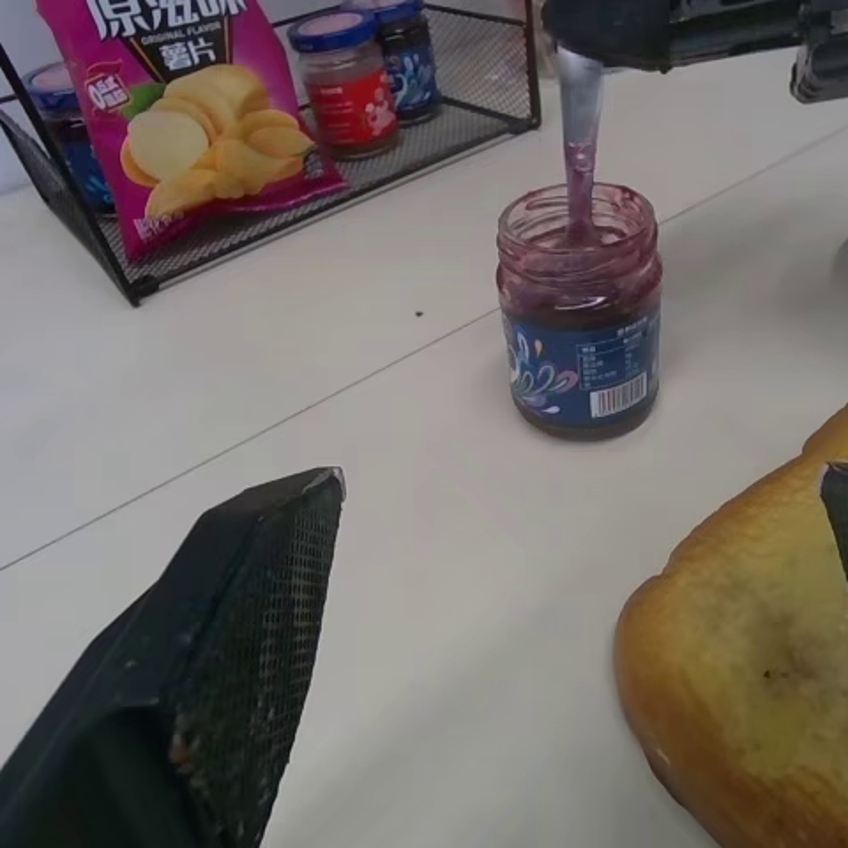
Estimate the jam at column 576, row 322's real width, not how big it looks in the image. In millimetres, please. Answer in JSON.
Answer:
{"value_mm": 53}
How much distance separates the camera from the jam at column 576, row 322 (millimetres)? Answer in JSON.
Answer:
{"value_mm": 228}
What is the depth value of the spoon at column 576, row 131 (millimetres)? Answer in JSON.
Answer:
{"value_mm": 224}
